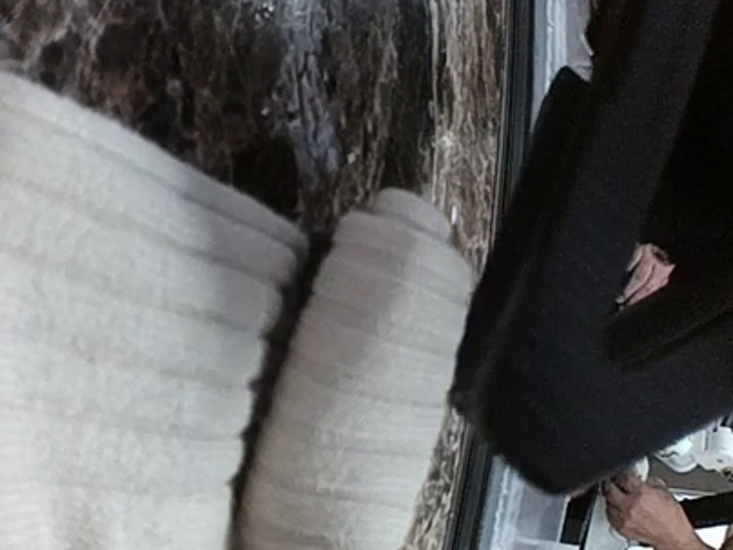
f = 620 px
1. farther from camera: the surface at (x=44, y=122) than the surface at (x=273, y=487)? Write 1 for yes and 0 for no.
0
2. depth from camera for the surface at (x=51, y=543)
I need it in inches.
1.9 inches.
3. Give me the depth of the surface at (x=138, y=229). I need it in inches.
2.4 inches.
